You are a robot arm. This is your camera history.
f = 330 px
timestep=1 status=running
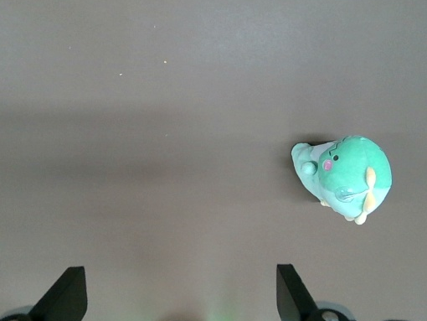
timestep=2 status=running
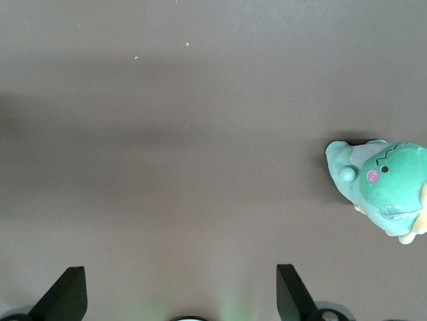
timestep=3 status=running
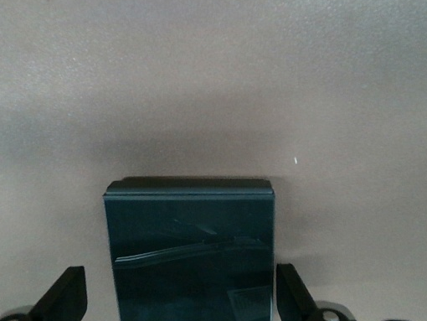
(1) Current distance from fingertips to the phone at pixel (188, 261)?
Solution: 3.0cm
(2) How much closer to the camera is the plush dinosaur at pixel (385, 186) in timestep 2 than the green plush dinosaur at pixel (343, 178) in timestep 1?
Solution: 6.2cm
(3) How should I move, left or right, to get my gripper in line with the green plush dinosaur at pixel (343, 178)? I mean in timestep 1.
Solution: right
